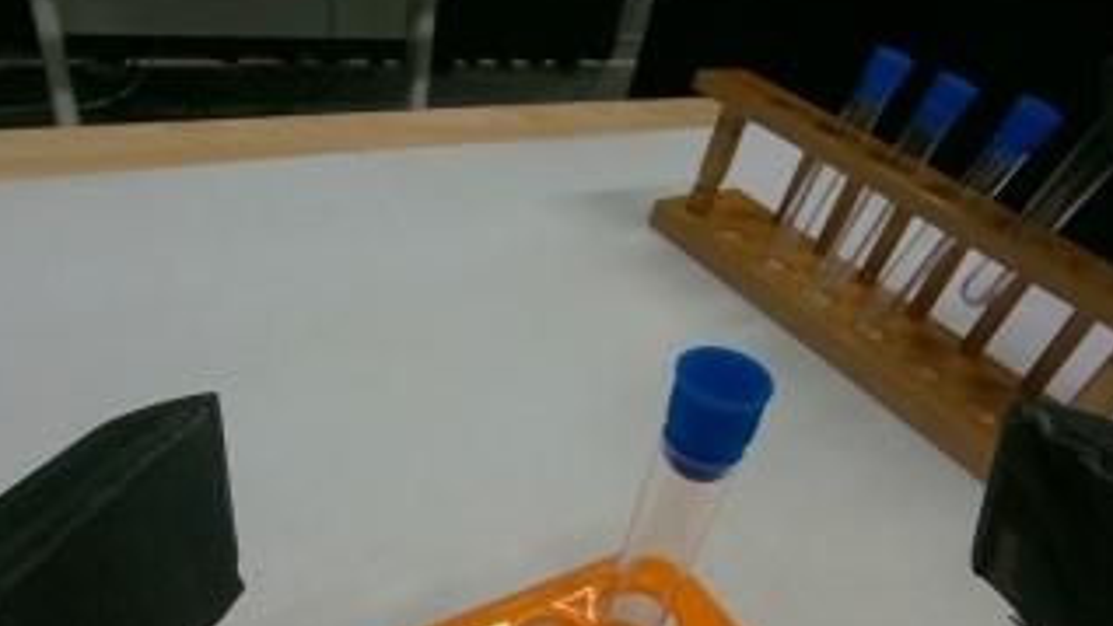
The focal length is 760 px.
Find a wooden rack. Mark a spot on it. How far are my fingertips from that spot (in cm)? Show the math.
Where the fingertips would meet: pixel (596, 447), depth ≈ 11.4 cm
Wooden rack: pixel (925, 368), depth ≈ 33.9 cm
Ahead = object depth − fingertip depth = 33.9 − 11.4 = 22.5 cm
Right of the fingertips ≈ 16.7 cm
Down from the fingertips ≈ -2.0 cm
Total distance = √(ahead² + right² + down²) = √(22.5² + 16.7² + (-2.0)²) = 28.1 cm
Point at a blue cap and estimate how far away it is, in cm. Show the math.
Pixel: (726, 386)
Edge pixels: (680, 466), (737, 353)
Size in pixels = √((737 − 680)² + (466 − 353)²) = 127 px
Real size ≈ 2.1 cm
Distance from the camera = focal length × real size / size in pixels = 760 × 2.1 / 127 = 12.6 cm
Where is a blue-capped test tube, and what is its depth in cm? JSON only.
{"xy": [950, 89], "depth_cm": 29.8}
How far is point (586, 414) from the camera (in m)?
0.292
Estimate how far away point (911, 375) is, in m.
0.332
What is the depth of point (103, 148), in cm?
41.4
